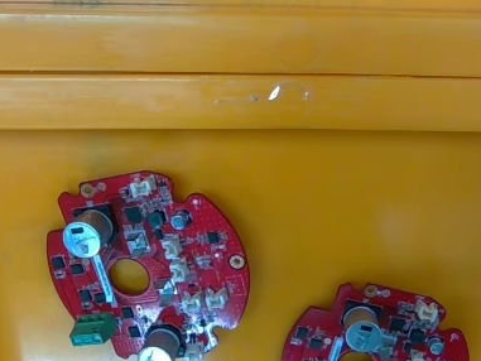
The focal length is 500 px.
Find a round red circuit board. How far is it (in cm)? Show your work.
Position in the image: (196, 274)
Endpoints: (48, 259), (247, 270)
Size in pixels = sqrt((247 - 48)^2 + (270 - 259)^2) = 199 px
Actual size: about 9.0 cm
Distance from the camera = focal length * actual size / size in pixels = 500 * 9.0 / 199 = 22.6 cm
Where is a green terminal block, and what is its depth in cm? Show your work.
Position in the image: (86, 331)
Endpoints: (70, 332), (117, 326)
Size in pixels = sqrt((117 - 70)^2 + (332 - 326)^2) = 47 px
Actual size: about 2.1 cm
Distance from the camera = focal length * actual size / size in pixels = 500 * 2.1 / 47 = 22.3 cm
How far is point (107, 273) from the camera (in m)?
0.224
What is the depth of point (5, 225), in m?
0.220
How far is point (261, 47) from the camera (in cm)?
13.4
